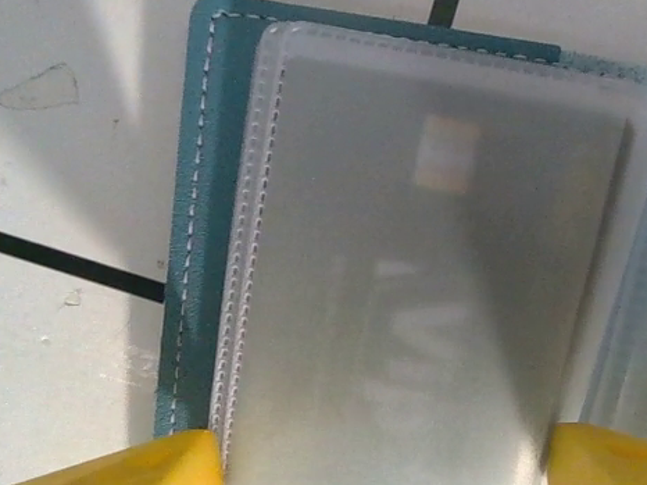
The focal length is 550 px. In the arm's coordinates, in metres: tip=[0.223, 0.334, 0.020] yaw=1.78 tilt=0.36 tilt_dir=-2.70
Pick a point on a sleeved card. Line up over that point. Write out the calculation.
Sleeved card: at (440, 292)
Going straight down, the gripper lands at: (382, 455)
Offset right in the picture ≈ 0.010 m
Offset up in the picture ≈ 0.029 m
Picture right, in the arm's axes = (cos(yaw), sin(yaw)) = (cos(1.78), sin(1.78)) = (-0.208, 0.978)
Picture up, in the arm's axes = (-sin(yaw), cos(yaw)) = (-0.978, -0.208)
Move = offset right × picture right + offset up × picture up = 0.010 × (-0.208, 0.978) + 0.029 × (-0.978, -0.208) = (-0.030, 0.004) m
Goal = tip + move = (0.223, 0.334) + (-0.030, 0.004) = (0.193, 0.338) m
Length of the move = √((-0.030)² + 0.004²) = 0.030 m
Lined up before the move (within 0.02 m)? 0.030 ≥ 0.02, so no
